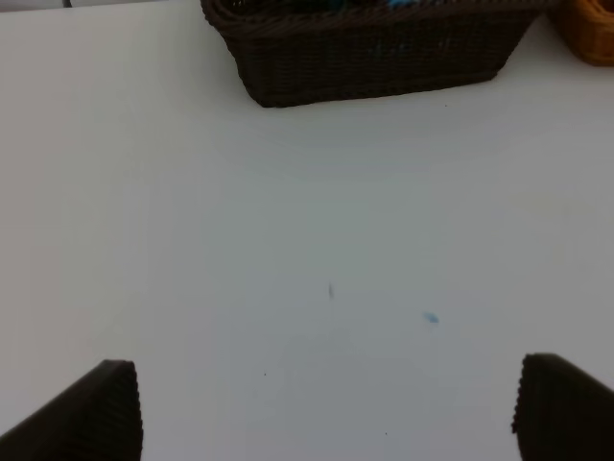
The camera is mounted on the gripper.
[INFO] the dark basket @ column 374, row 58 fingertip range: 43.4 centimetres.
